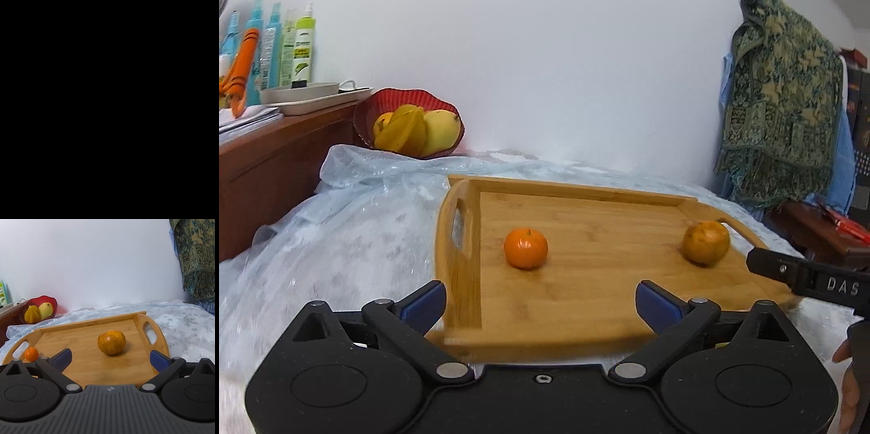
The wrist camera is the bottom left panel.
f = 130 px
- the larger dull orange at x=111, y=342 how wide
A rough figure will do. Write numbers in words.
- Two inches.
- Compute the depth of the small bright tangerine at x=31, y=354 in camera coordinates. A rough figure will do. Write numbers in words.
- Ten inches.
